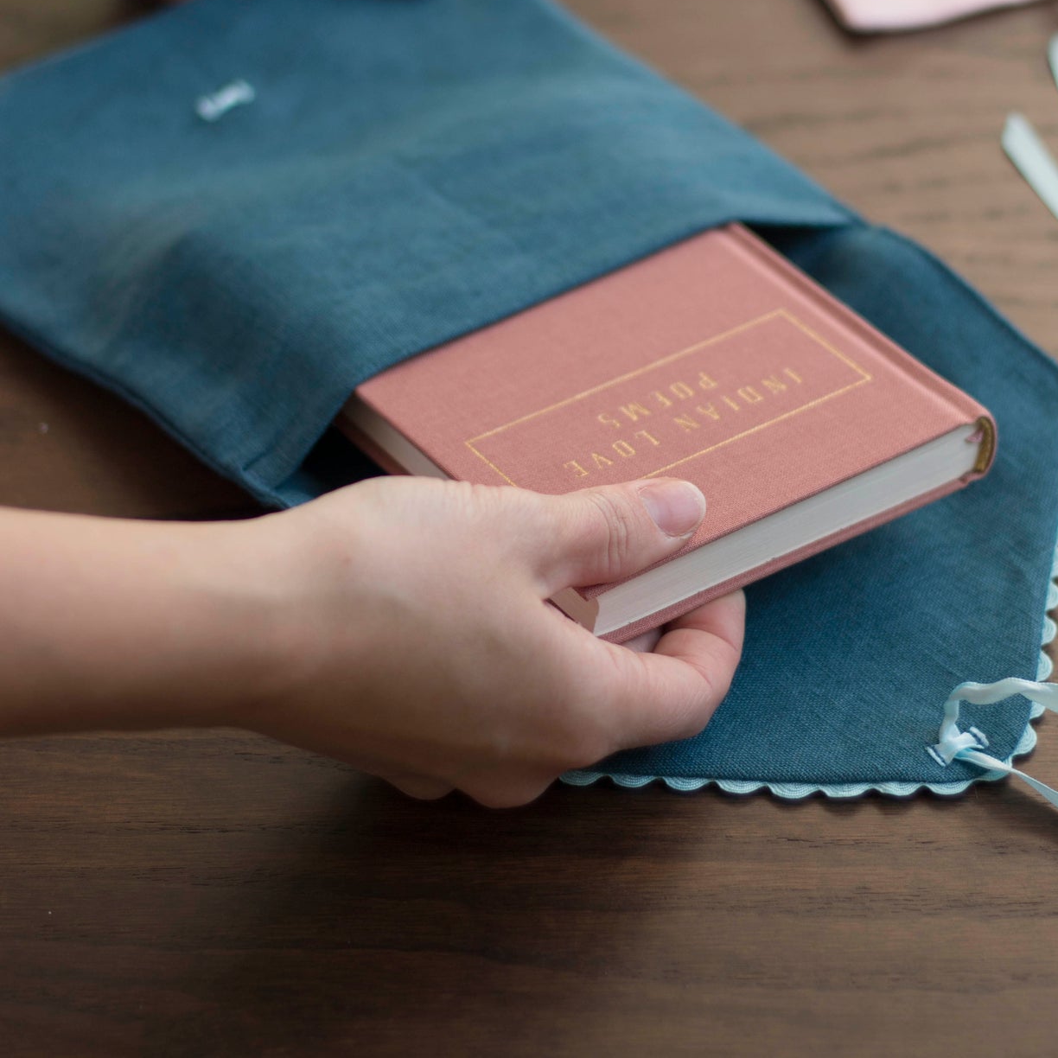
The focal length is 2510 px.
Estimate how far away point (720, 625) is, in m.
0.499
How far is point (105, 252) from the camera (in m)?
0.575
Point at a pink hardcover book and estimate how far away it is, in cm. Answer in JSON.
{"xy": [691, 415], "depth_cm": 50.9}
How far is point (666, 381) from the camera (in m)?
0.518
